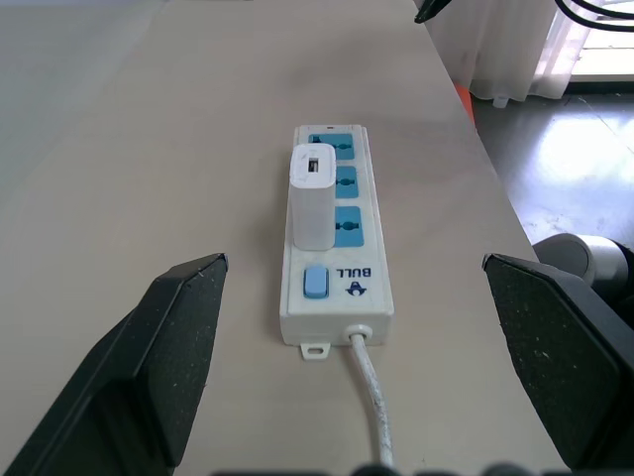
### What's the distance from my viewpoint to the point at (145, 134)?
Roughly 14.2 inches.

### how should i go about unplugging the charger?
grip its sides and pull straight out

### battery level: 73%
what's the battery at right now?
73%

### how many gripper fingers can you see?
two

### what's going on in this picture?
a gripper is held over a pale tabletop with a white power strip on it that has a white usb charger plugged in.

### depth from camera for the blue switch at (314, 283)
7.9 inches or so.

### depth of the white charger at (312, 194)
The white charger at (312, 194) sits about 7.5 inches away.

